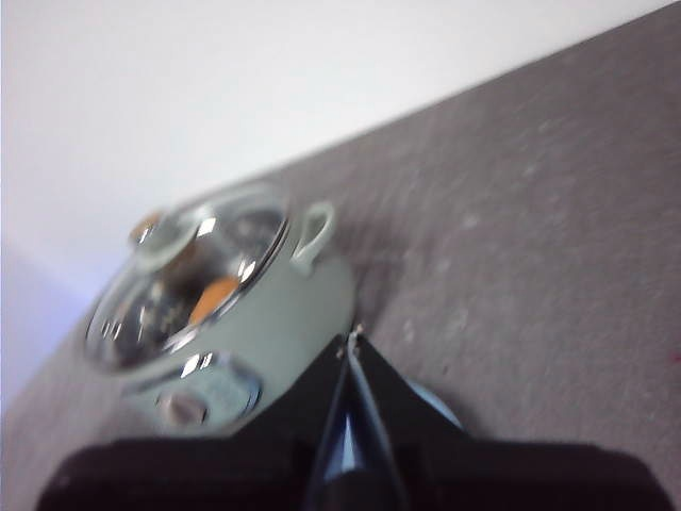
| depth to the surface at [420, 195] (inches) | 23.8 |
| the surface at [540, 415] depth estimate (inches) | 12.9 |
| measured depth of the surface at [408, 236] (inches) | 21.9 |
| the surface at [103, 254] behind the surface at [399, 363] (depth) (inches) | 31.8 |
